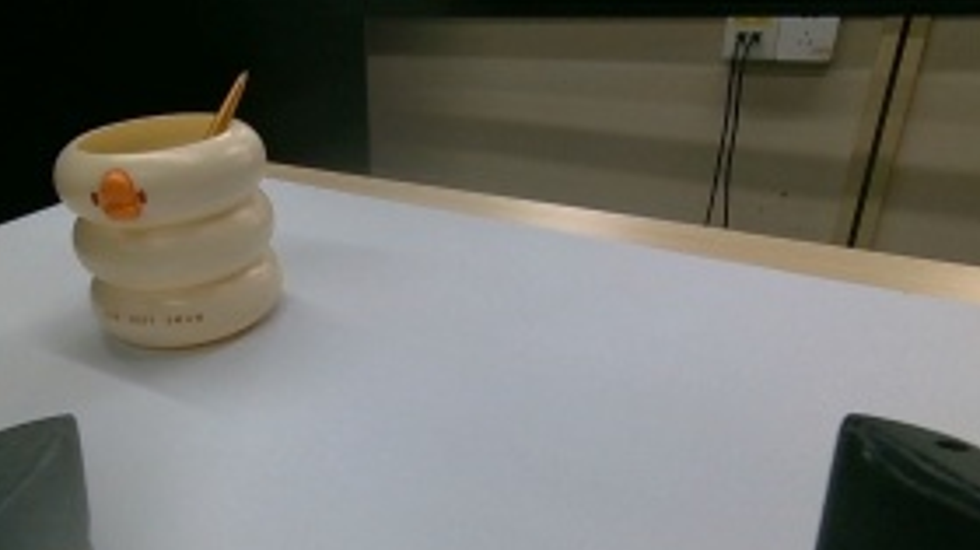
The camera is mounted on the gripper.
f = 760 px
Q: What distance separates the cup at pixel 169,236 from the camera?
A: 35.3 cm
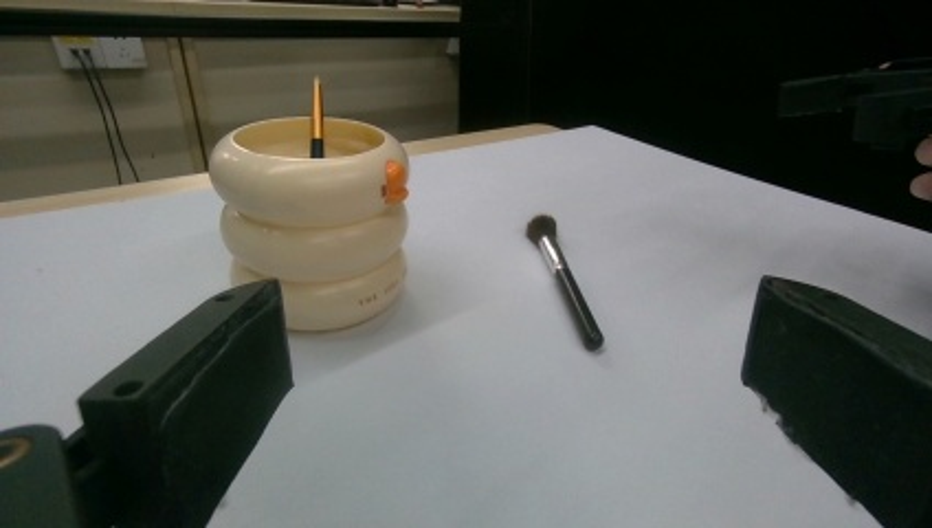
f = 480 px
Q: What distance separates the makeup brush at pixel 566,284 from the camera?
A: 31.5 cm
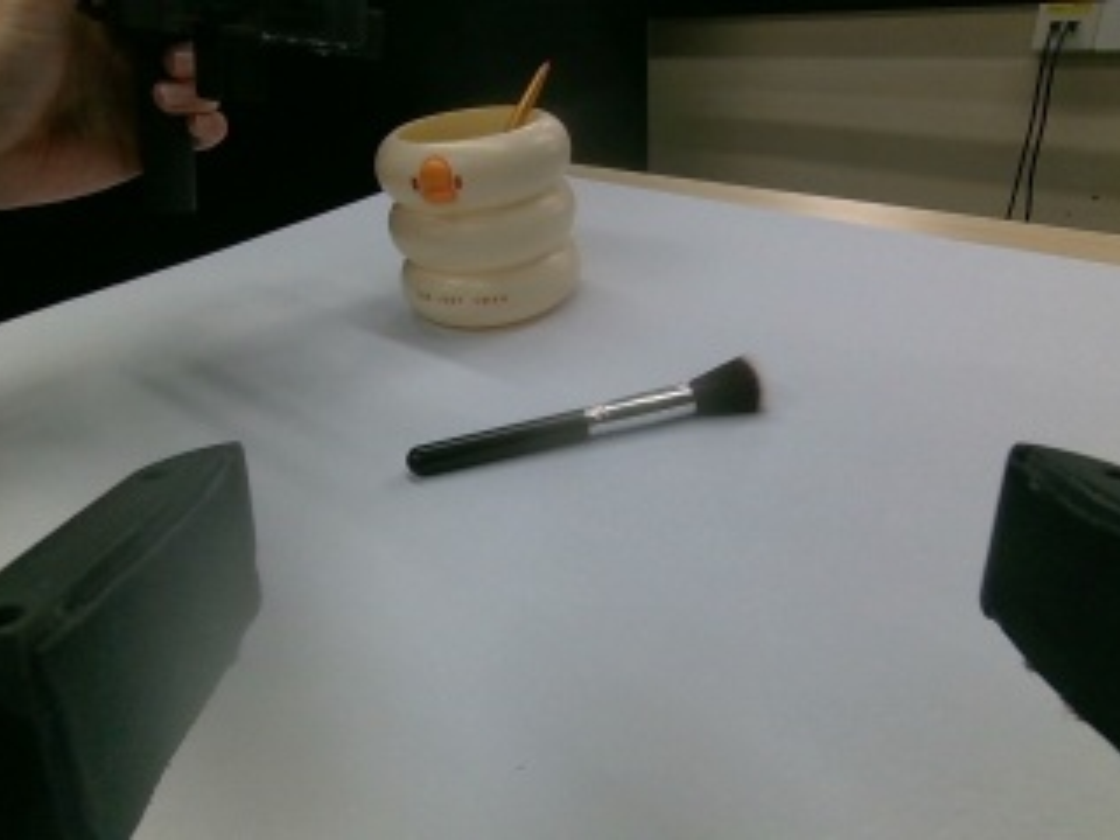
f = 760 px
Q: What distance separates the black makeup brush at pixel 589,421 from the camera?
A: 31.1 cm
